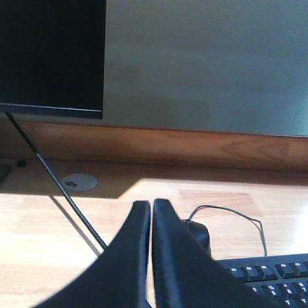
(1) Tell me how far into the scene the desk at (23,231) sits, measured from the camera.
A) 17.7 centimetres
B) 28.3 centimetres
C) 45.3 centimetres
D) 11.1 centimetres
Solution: C
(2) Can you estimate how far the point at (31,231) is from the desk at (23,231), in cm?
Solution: 1.0 centimetres
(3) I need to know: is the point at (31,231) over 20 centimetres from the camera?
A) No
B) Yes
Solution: B
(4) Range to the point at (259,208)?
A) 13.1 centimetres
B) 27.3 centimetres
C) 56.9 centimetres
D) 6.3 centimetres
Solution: C
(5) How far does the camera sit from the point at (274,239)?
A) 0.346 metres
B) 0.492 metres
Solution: B
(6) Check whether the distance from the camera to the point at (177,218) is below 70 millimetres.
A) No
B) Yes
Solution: A
